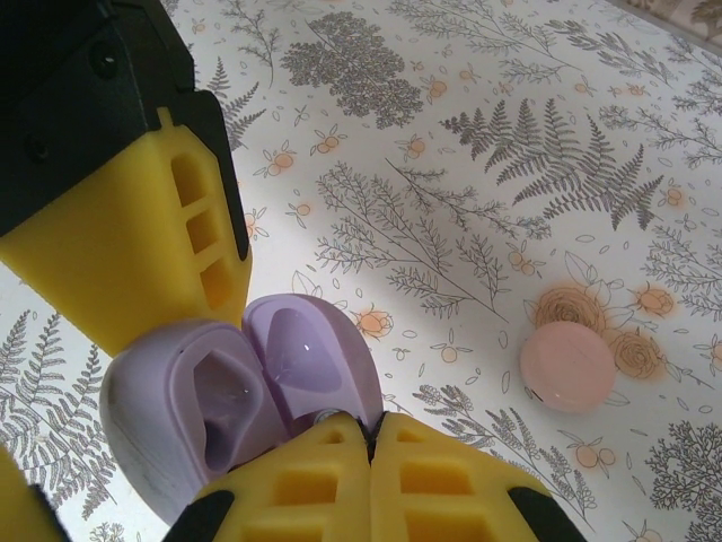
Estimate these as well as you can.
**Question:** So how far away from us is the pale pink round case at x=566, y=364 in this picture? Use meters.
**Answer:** roughly 0.234 meters

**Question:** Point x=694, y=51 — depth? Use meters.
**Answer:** roughly 0.352 meters

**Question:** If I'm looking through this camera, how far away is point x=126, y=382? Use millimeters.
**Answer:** roughly 74 millimeters

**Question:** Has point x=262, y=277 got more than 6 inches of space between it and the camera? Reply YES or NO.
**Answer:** YES

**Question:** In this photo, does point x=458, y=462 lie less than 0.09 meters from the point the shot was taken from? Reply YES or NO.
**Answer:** YES

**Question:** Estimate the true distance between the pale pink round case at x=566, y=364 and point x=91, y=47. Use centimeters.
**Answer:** roughly 24.0 centimeters

